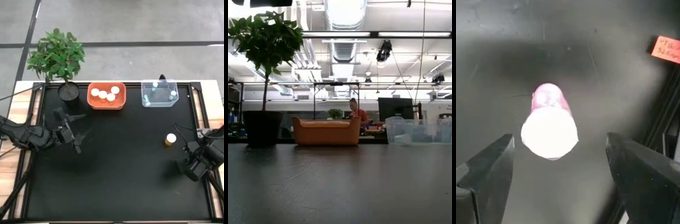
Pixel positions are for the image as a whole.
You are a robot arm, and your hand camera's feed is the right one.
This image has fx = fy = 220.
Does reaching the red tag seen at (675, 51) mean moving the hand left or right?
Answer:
Right
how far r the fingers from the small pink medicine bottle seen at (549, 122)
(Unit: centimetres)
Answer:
About 1.9 cm
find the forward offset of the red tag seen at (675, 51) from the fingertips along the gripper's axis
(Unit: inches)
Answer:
About 2.0 in
